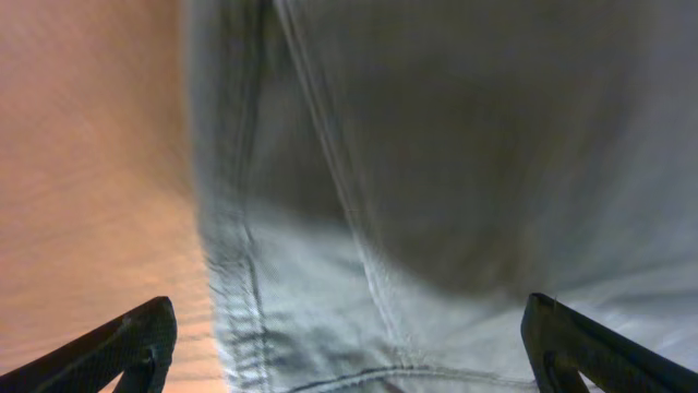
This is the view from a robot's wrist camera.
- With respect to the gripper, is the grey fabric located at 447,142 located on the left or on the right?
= right
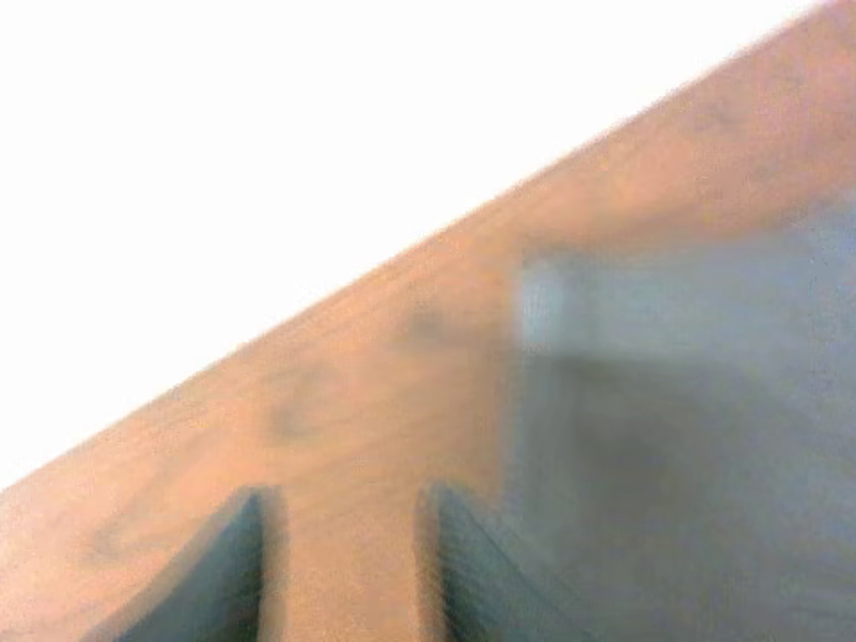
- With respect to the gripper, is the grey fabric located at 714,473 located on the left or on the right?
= right
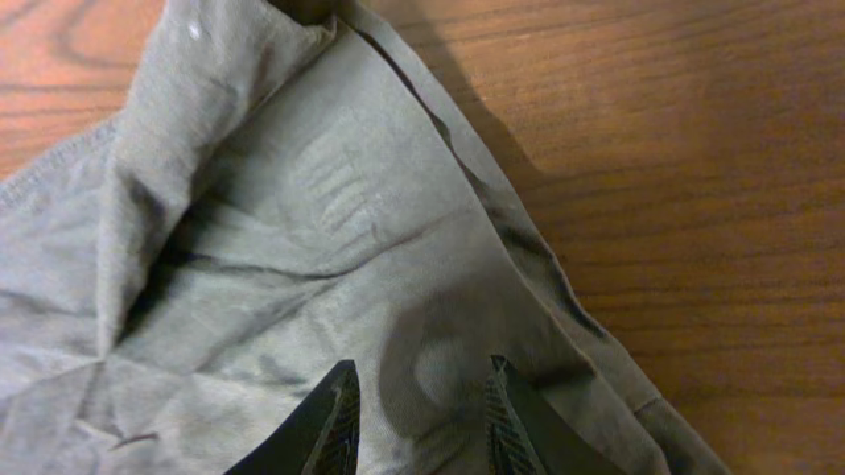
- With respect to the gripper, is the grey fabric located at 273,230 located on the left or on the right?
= left
